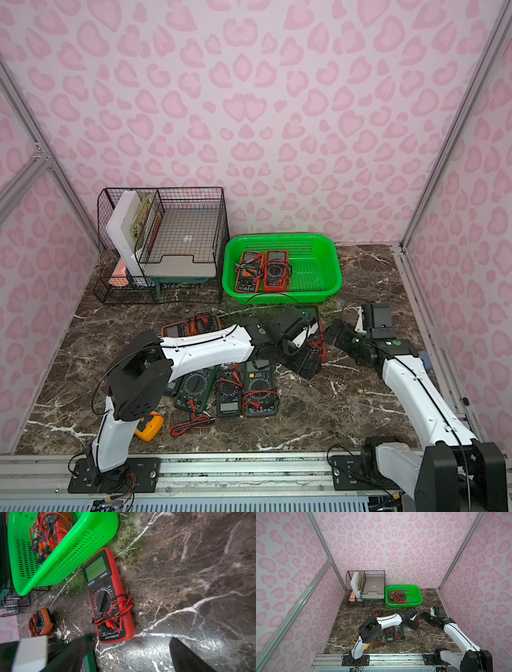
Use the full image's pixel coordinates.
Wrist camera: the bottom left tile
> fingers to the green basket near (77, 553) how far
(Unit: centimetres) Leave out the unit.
20.8
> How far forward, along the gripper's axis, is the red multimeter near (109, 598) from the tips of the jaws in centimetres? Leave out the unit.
9.8
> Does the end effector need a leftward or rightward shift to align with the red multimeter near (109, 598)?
left
